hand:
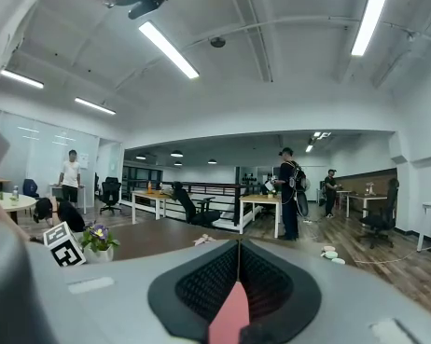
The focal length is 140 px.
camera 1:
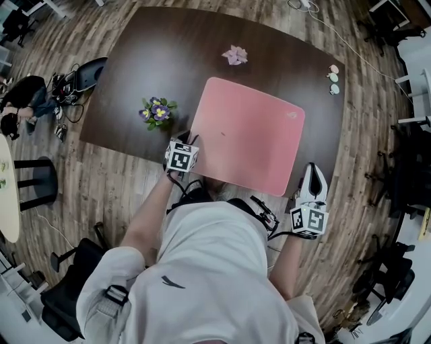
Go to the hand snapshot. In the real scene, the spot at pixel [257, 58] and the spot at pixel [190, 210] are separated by 297 cm, point to point.
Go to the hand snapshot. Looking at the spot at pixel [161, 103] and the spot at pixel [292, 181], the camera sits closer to the spot at pixel [292, 181].
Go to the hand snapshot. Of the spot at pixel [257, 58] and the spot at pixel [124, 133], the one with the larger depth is the spot at pixel [124, 133].
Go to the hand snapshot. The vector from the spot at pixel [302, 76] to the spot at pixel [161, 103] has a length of 391 cm.
